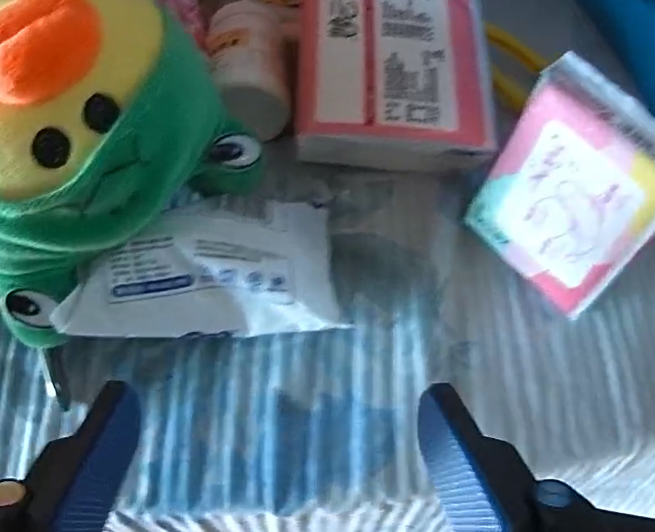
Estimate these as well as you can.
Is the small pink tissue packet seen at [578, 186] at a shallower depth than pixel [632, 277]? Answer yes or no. yes
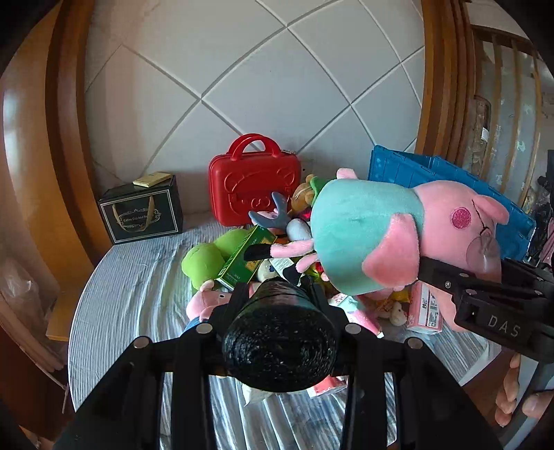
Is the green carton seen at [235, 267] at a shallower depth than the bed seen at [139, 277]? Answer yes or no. yes
